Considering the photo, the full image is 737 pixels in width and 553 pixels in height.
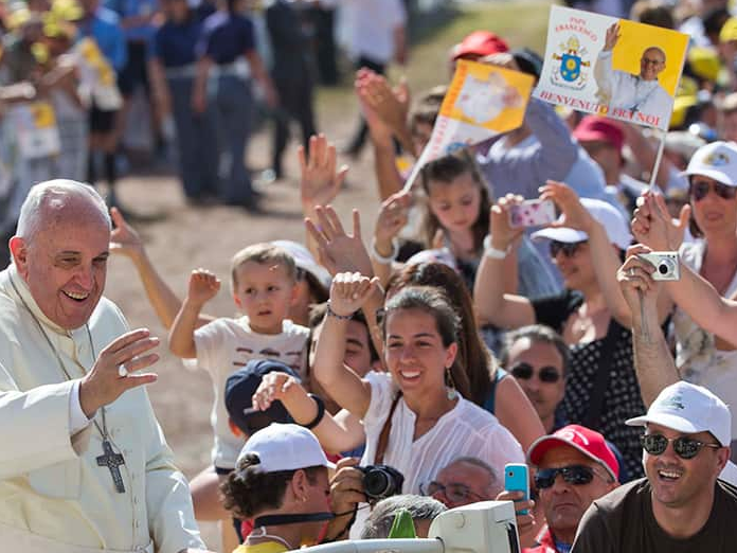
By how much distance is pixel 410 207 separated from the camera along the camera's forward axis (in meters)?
17.8

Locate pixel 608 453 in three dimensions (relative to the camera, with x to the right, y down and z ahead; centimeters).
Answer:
(82, 60, 1186)

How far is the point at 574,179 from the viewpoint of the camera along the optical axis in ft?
56.0

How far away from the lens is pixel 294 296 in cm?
1501

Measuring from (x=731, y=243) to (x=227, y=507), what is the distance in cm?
393

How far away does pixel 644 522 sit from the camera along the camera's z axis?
33.2ft

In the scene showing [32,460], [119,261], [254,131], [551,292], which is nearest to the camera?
[32,460]

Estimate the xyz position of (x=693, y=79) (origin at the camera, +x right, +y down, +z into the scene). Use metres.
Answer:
(2.20, -1.33, 23.66)

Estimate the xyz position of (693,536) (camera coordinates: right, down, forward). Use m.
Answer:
(0.94, 0.75, 10.03)

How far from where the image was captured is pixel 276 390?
41.0 feet

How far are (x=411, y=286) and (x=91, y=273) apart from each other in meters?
3.71

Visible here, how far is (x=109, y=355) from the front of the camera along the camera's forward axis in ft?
28.1

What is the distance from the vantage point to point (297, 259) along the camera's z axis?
49.7 feet

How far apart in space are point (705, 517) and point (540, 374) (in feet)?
12.7

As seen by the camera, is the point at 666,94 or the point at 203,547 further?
the point at 666,94

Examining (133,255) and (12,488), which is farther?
(133,255)

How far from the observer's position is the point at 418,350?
40.4ft

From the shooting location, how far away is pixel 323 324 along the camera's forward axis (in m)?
12.9

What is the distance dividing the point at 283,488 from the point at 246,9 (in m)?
21.6

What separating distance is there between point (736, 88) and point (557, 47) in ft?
32.4

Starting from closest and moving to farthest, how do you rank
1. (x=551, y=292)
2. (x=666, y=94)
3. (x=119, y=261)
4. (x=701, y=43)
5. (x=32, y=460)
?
1. (x=32, y=460)
2. (x=666, y=94)
3. (x=551, y=292)
4. (x=701, y=43)
5. (x=119, y=261)

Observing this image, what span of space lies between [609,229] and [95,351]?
17.7 ft
